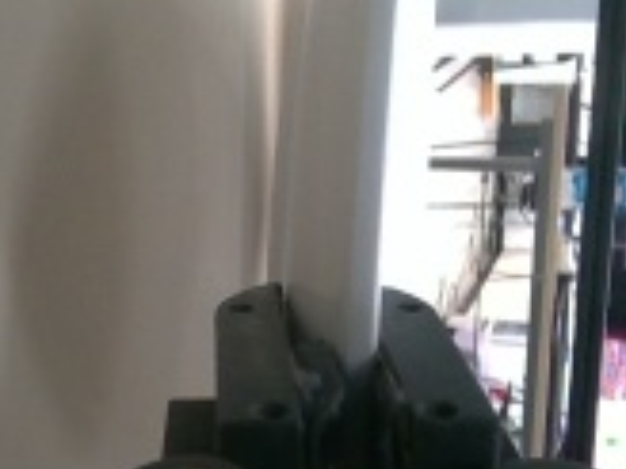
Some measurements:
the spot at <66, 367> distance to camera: 0.16m
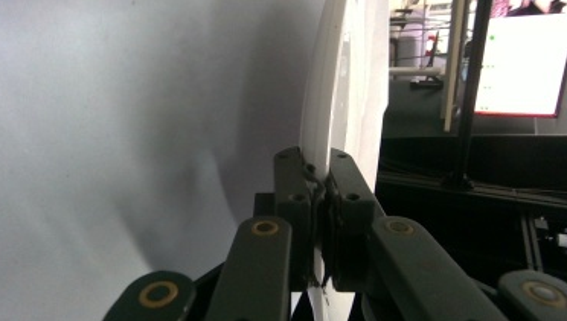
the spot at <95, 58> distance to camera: 0.08m
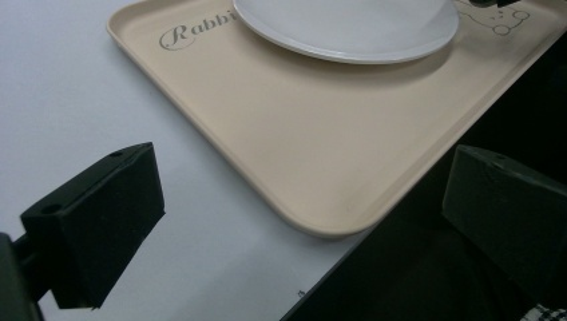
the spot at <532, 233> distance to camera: 0.06m
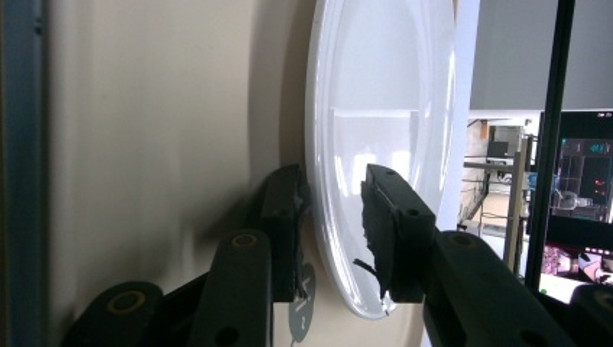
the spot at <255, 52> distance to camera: 0.08m
